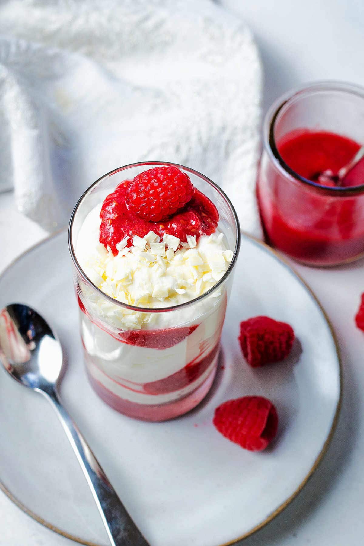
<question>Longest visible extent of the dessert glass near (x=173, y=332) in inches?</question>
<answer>4.0in</answer>
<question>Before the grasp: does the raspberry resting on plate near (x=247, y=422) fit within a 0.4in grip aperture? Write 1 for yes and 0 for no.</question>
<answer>0</answer>
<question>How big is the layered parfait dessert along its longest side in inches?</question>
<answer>3.8in</answer>
